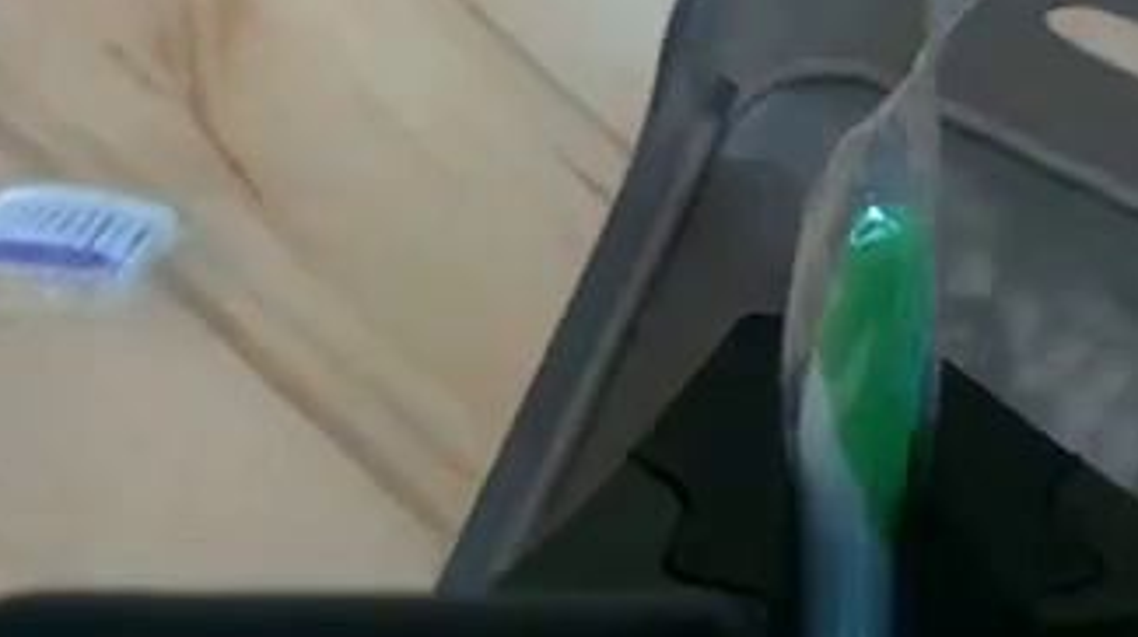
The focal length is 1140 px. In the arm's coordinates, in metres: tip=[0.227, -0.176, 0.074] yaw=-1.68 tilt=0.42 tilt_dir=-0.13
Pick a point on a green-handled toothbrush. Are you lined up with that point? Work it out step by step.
Green-handled toothbrush: pixel (866, 348)
Spot straight below the gripper: (769, 311)
Error right in the picture ~ 0.001 m
Error up in the picture ~ 0.003 m
Picture right, in the arm's axes = (cos(yaw), sin(yaw)) = (cos(-1.68), sin(-1.68)) = (-0.109, -0.994)
Picture up, in the arm's axes = (-sin(yaw), cos(yaw)) = (0.994, -0.109)
Move = error right * picture right + error up * picture up = 0.001 * (-0.109, -0.994) + 0.003 * (0.994, -0.109) = (0.003, -0.001) m
New position = tip + move = (0.227, -0.176) + (0.003, -0.001) = (0.230, -0.177) m
Length of the move = sqrt(0.003**2 + (-0.001)**2) = 0.003 m
Lined up (within 0.02 m)? 0.003 < 0.02, so yes
